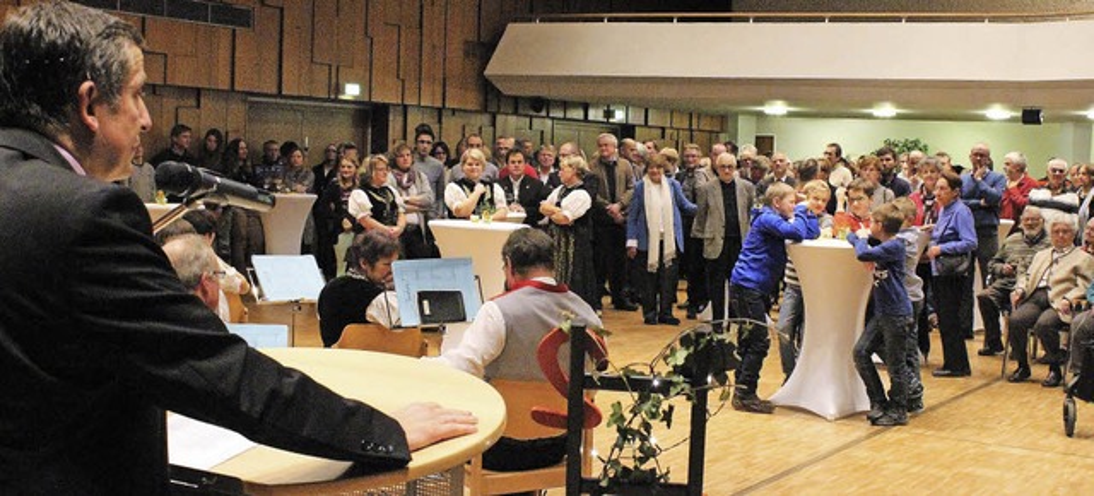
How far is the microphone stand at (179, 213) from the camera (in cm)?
206.2
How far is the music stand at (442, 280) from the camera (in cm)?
550.0
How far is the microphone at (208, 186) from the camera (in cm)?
209.4
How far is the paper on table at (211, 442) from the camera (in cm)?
175.9
